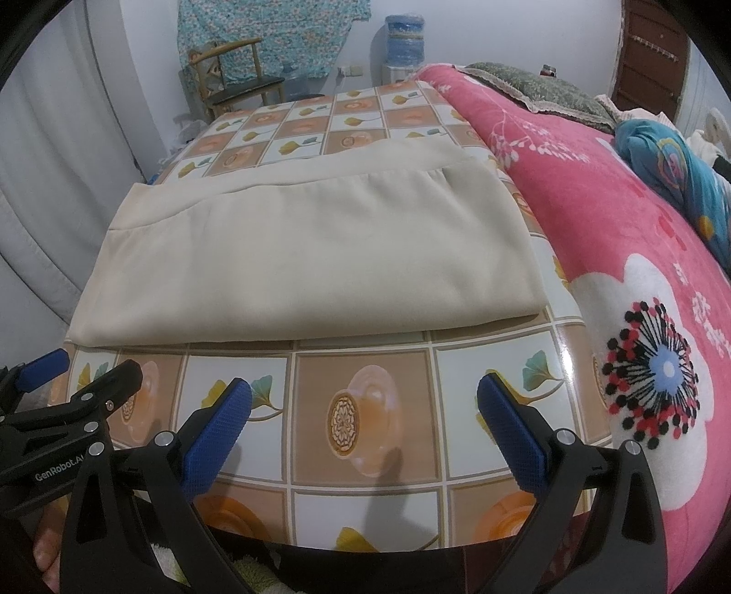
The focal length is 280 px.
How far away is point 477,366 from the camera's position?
18.0 cm

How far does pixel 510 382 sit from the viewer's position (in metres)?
0.166

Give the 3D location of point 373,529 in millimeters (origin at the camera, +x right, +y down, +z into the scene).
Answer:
(7, 138, 132)

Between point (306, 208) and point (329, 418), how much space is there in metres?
0.169

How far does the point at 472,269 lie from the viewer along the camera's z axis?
190 millimetres

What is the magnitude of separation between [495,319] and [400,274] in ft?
0.248

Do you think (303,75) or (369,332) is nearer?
(369,332)

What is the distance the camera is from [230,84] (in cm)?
133.7

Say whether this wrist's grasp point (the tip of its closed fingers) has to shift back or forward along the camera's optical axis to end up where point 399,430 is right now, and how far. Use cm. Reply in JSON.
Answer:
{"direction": "forward", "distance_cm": 3.6}

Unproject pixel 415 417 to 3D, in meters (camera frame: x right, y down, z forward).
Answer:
(0.034, 0.073, 0.169)

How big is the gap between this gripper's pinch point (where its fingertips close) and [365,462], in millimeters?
68

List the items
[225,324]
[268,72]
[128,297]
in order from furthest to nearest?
[268,72], [128,297], [225,324]

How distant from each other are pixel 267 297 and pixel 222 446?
4.80 inches

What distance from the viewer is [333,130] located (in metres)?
0.414

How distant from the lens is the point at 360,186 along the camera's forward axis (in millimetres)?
238

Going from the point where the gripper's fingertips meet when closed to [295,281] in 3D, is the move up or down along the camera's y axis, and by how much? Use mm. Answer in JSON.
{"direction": "up", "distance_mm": 51}

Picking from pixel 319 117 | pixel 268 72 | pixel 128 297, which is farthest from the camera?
pixel 268 72

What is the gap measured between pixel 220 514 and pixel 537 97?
2.721 ft

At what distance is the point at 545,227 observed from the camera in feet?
0.813

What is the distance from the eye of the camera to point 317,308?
181 millimetres

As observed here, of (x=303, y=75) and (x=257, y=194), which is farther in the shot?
(x=303, y=75)

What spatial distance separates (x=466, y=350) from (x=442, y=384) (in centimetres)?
3.1

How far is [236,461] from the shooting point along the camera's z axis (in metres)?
0.156

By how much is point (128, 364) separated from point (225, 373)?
86 mm

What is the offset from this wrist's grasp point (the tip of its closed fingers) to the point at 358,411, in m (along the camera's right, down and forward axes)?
(-0.004, 0.034, 0.045)

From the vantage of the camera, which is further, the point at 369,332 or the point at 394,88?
the point at 394,88

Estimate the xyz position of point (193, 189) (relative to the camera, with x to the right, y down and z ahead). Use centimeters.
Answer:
(-20.2, -13.6, 27.3)
